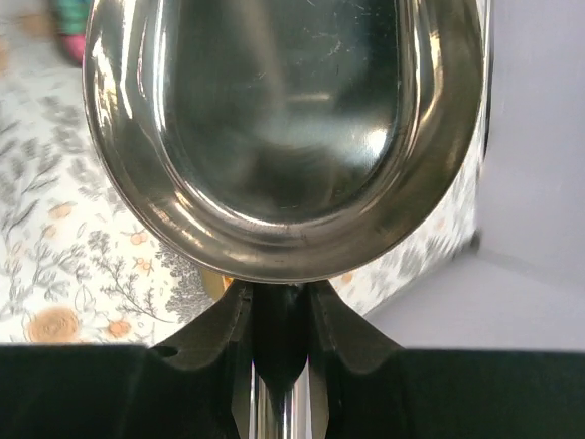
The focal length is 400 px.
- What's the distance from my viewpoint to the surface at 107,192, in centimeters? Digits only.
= 33.1
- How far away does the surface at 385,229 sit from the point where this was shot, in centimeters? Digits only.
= 12.3
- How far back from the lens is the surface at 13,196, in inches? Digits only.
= 11.5
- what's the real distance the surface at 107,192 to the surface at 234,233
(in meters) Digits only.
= 0.254
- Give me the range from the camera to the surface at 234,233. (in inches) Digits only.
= 4.7
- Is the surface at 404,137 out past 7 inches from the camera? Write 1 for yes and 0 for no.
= 0
